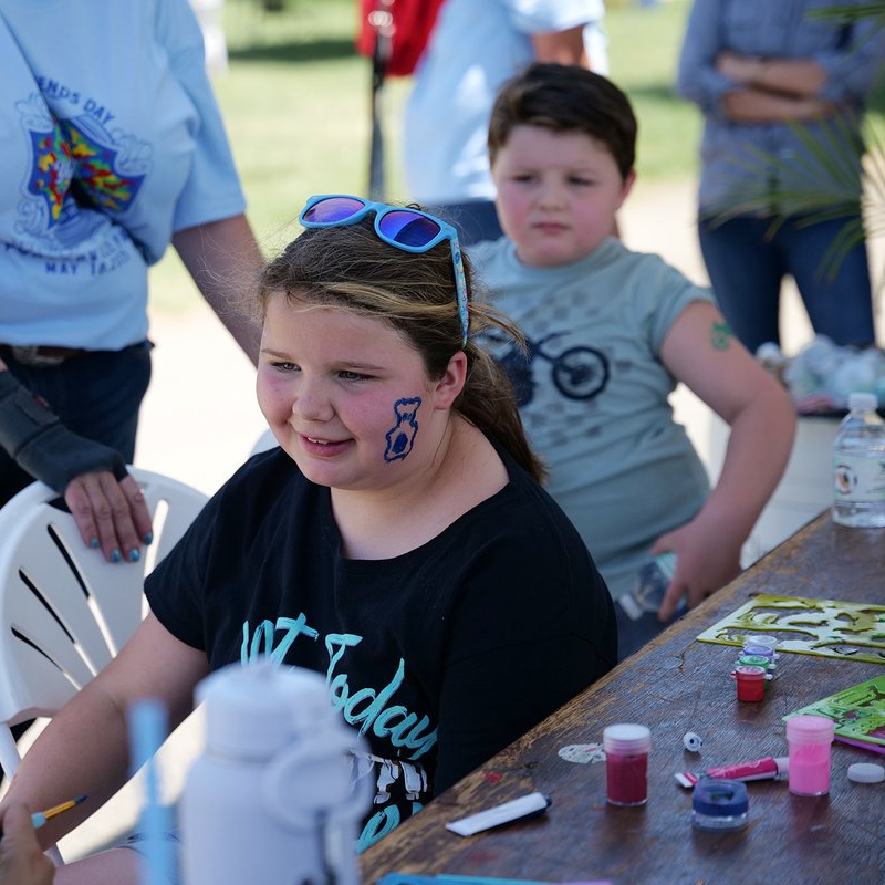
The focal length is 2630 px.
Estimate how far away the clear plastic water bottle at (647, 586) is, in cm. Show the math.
Opposite edges: (675, 553), (630, 618)
Real span parallel to the image plane ≈ 6.6 cm
Span in pixels = sqrt((675 - 630)^2 + (618 - 553)^2) = 79 px
Depth = focal length * real span / span in pixels = 2630 * 6.6 / 79 = 219.7 cm
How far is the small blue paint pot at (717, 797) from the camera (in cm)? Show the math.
Opposite edges: (692, 797), (748, 797)
Real span parallel to the image plane ≈ 3.2 cm
Span in pixels = 748 - 692 = 56 px
Depth = focal length * real span / span in pixels = 2630 * 3.2 / 56 = 150.3 cm
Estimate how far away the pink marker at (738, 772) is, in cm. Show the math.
Opposite edges: (675, 779), (788, 766)
Real span parallel to the image plane ≈ 6.7 cm
Span in pixels = sqrt((788 - 675)^2 + (779 - 766)^2) = 114 px
Depth = focal length * real span / span in pixels = 2630 * 6.7 / 114 = 154.6 cm
